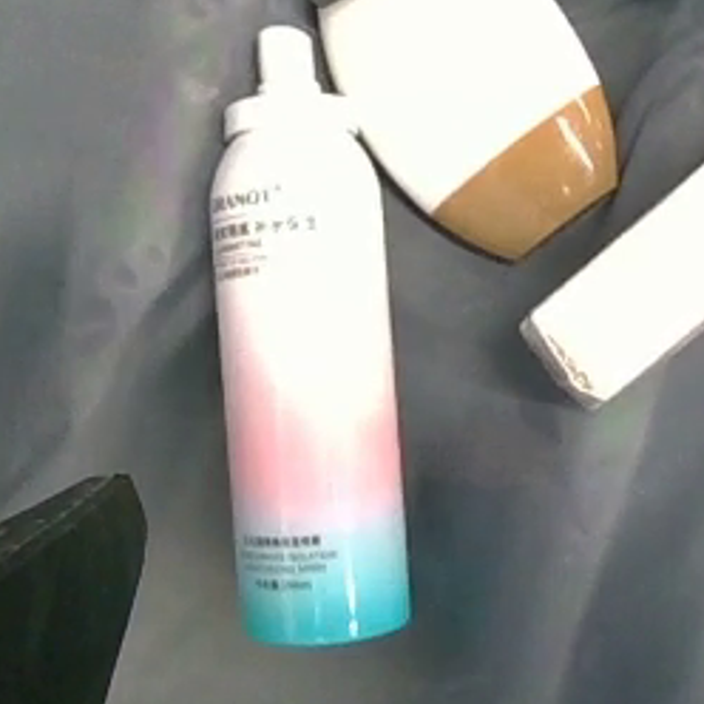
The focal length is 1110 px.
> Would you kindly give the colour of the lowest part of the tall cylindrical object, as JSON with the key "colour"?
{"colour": "teal"}
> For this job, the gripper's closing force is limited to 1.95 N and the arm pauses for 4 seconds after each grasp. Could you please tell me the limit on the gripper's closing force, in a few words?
1.95 N
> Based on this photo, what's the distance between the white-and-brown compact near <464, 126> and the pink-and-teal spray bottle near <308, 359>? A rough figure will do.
approximately 3 inches
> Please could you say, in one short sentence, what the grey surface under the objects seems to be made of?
It seems to be made of fabric.
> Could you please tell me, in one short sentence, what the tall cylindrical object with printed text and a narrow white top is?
It is a spray bottle.
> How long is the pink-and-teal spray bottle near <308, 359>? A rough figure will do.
approximately 5 inches
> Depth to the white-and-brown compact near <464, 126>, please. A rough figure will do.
approximately 11 inches
